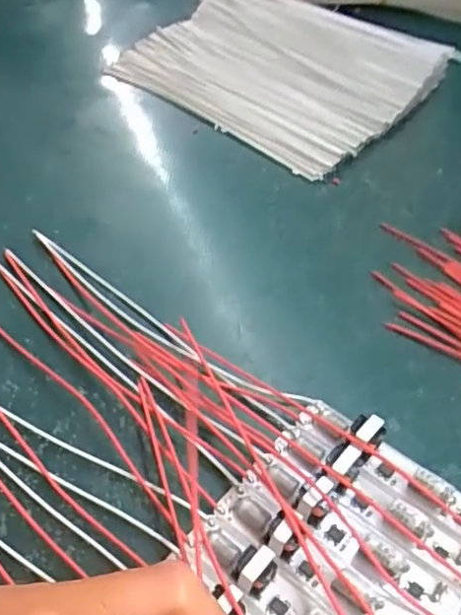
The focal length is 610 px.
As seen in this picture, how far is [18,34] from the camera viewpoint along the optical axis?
399 millimetres

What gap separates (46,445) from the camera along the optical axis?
0.201 metres

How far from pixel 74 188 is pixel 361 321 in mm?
149

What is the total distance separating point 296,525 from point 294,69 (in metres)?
0.273

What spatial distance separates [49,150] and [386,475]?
228 millimetres

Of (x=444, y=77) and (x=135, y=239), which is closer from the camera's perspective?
(x=135, y=239)

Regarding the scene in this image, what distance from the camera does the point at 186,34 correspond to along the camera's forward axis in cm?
38.7

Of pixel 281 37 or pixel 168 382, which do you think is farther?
pixel 281 37

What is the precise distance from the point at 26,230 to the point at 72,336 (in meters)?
0.072

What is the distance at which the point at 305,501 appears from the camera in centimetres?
18.3

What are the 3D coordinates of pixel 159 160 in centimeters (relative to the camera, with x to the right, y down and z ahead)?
(-3.7, -7.4, 32.4)

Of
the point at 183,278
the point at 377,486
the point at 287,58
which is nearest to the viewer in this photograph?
the point at 377,486

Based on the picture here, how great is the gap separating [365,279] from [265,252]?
1.74 inches

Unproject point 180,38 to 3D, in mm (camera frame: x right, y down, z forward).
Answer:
(-31, -154, 381)

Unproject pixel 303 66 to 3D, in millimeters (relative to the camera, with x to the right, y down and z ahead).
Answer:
(39, -132, 371)

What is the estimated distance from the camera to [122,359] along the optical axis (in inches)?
8.84

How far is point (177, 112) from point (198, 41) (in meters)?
0.061

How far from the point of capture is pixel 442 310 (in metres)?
0.258

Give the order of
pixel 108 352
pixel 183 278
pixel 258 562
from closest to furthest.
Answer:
pixel 258 562
pixel 108 352
pixel 183 278

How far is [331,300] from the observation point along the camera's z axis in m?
0.262

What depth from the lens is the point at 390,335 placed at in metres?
0.251

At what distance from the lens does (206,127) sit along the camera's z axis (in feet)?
1.107
